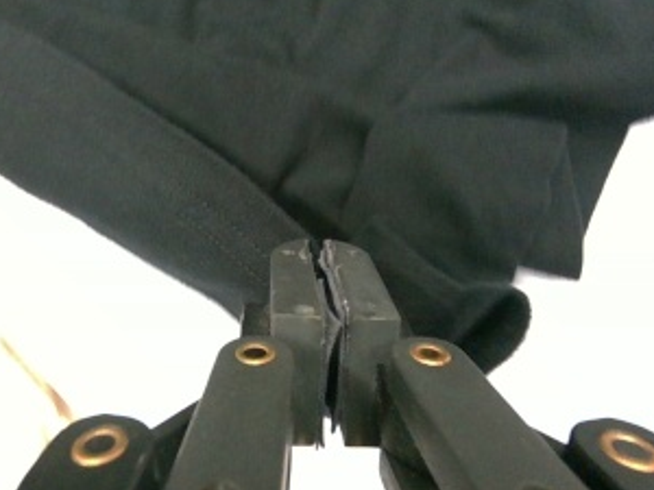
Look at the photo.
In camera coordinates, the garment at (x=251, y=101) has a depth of 8.5 inches.
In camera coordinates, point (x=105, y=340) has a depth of 7.1 inches.
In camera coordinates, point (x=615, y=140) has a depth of 7.8 inches.
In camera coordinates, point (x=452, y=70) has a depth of 8.1 inches.
